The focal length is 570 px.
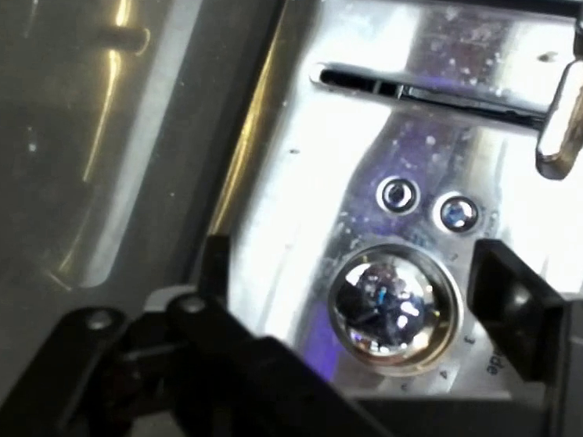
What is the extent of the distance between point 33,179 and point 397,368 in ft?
0.435

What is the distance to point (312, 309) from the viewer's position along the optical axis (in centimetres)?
20.0

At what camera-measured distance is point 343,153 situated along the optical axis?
202 mm

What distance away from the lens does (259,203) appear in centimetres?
21.6

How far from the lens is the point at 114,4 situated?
18.9cm

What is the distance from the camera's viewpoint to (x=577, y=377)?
0.313 feet

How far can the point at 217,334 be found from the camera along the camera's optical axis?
0.110 meters

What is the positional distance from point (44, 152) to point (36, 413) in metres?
0.118

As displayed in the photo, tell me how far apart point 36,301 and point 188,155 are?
3.27 inches

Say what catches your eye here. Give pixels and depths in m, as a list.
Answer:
- knob [393, 309]: 0.179 m

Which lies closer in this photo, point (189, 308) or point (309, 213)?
point (189, 308)

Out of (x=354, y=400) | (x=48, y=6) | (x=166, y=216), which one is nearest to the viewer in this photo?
(x=354, y=400)

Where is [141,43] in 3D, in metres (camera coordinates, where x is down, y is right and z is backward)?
(-0.063, -0.054, -0.203)

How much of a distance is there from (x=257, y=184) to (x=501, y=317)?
10.2 centimetres

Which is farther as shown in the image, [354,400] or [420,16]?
[420,16]

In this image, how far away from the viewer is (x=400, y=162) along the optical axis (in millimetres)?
192

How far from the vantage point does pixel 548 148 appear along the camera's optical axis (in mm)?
157

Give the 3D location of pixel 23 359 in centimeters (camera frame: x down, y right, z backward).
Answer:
(5.1, -9.7, -20.1)
